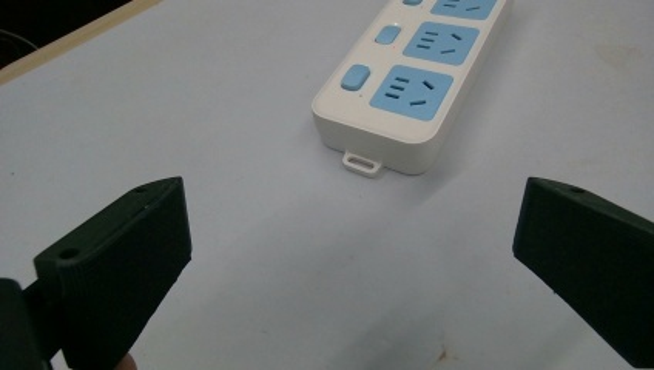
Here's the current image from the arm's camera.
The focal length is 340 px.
Along the camera's viewing axis, point [159, 204] is 3.1 inches out.
The vector from point [193, 349] to the strip at [400, 85] has a length of 6.5 inches.
From the look of it, the strip at [400, 85] is 7.0 inches from the camera.
From the lens, point [508, 121] is about 7.4 inches away.
The camera is separated from point [545, 37] by 8.5 inches.
